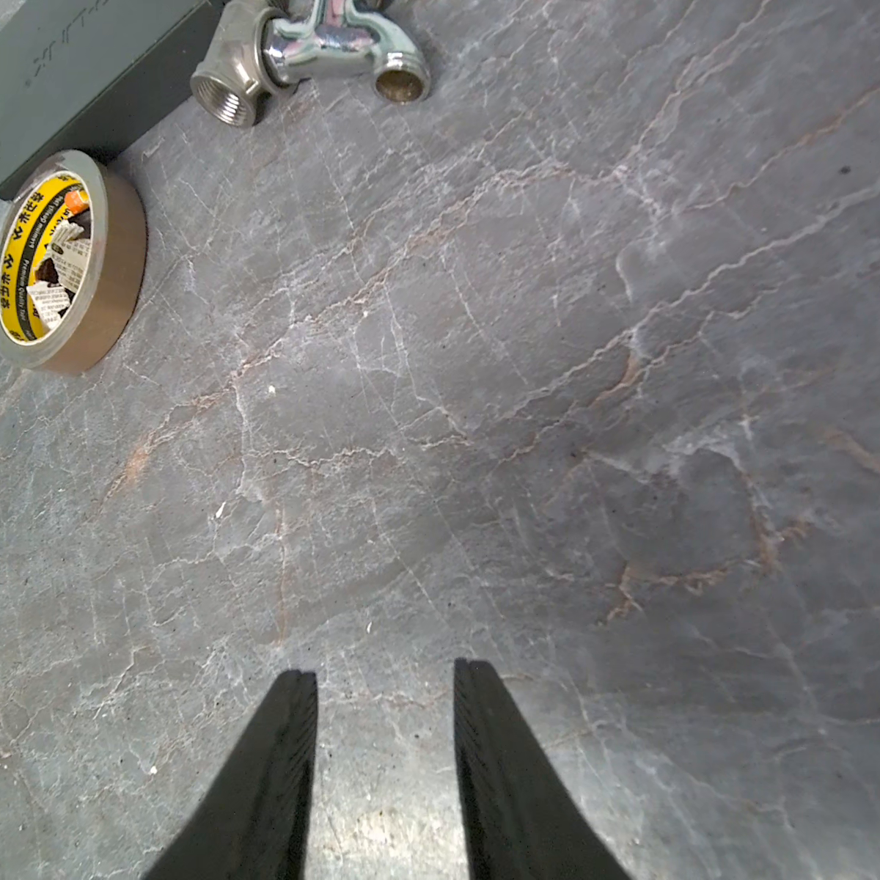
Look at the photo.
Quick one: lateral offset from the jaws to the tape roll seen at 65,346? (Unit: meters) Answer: 0.148 m to the left
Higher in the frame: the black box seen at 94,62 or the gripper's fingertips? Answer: the black box seen at 94,62
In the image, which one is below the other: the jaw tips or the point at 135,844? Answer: the point at 135,844
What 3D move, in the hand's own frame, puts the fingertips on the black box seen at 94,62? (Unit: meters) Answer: 0.140 m to the left, 0.127 m up, 0.217 m forward
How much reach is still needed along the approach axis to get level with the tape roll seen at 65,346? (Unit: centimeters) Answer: 15.3 cm
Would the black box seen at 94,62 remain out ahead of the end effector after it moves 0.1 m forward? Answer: yes
